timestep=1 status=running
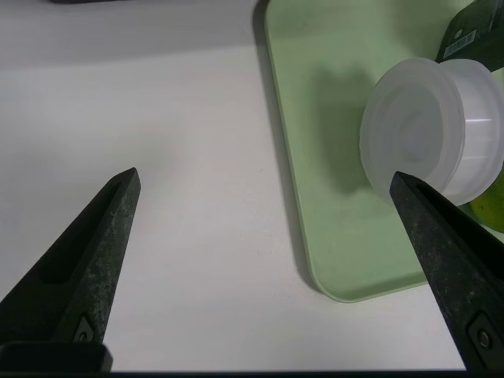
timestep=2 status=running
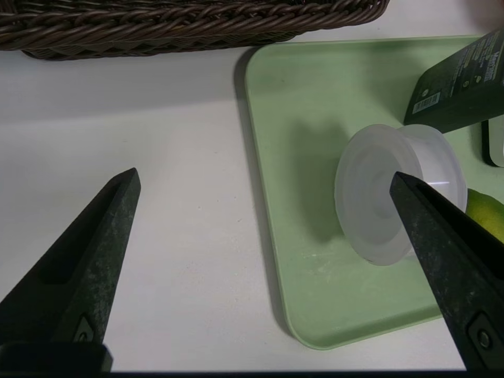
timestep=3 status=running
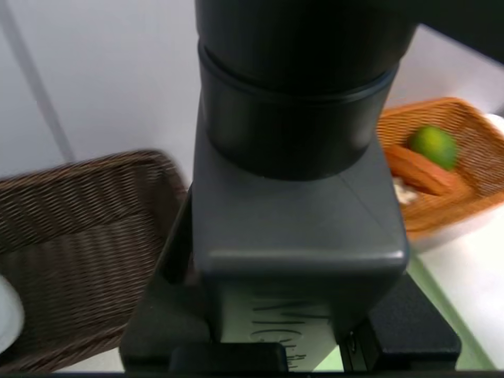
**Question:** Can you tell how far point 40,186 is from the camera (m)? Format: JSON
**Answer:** {"result_m": 0.358}

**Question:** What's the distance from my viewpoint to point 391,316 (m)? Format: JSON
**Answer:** {"result_m": 0.076}

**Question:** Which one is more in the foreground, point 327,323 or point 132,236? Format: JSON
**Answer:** {"result": "point 327,323"}

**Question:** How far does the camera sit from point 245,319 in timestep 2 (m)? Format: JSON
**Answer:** {"result_m": 0.280}

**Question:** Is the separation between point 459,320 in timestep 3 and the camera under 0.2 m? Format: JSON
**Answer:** {"result": false}

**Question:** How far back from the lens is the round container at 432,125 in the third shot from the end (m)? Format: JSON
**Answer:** {"result_m": 0.220}

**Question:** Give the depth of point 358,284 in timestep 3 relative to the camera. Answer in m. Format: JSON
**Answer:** {"result_m": 0.061}

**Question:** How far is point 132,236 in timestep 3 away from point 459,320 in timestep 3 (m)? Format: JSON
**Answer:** {"result_m": 0.440}

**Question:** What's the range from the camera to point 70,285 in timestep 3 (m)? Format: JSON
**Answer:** {"result_m": 0.394}

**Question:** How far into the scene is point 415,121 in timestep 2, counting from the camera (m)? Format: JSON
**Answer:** {"result_m": 0.329}

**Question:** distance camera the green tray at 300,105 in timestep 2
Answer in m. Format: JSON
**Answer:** {"result_m": 0.316}

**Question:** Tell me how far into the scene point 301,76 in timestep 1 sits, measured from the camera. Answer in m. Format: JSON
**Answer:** {"result_m": 0.291}

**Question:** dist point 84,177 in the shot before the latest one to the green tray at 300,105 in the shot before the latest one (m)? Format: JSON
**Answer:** {"result_m": 0.198}

